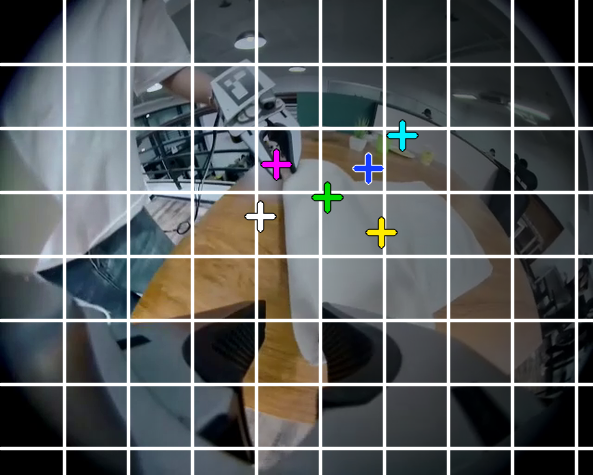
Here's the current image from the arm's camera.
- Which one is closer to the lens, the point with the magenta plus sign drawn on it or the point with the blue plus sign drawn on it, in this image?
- the point with the magenta plus sign drawn on it
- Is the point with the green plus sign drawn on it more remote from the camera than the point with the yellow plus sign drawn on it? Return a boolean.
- true
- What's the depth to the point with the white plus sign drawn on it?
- 22.1 cm
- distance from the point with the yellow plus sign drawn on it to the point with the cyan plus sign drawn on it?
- 81.4 cm
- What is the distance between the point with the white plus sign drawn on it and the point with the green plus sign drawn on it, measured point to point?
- 11.8 cm
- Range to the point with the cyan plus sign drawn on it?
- 56.6 cm
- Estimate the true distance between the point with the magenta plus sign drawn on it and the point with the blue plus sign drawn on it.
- 28.8 cm
